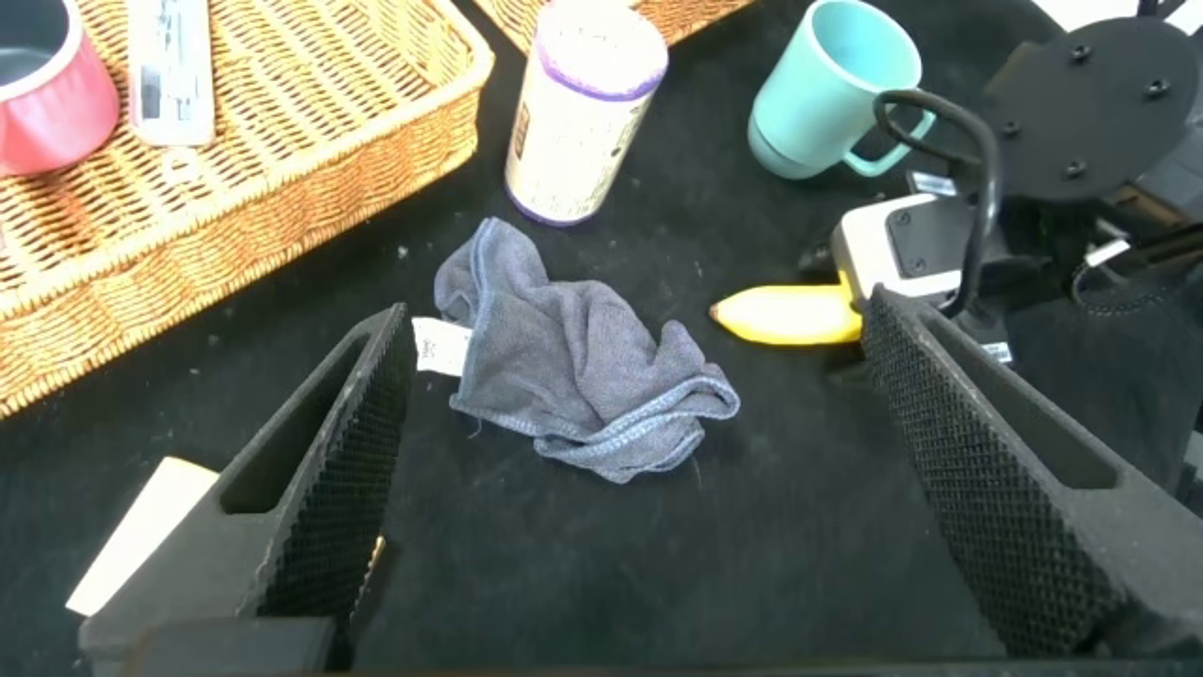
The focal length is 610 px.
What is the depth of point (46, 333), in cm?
23.9
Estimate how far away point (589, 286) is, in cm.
31.1
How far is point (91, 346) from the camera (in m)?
0.26
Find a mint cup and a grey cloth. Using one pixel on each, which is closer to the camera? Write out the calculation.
Mint cup: at (826, 85), depth ≈ 35.5 cm
Grey cloth: at (574, 367), depth ≈ 29.0 cm
Compare the depths: 29.0 < 35.5
Closer to the camera: grey cloth
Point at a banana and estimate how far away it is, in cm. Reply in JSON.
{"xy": [790, 316], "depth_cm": 35.2}
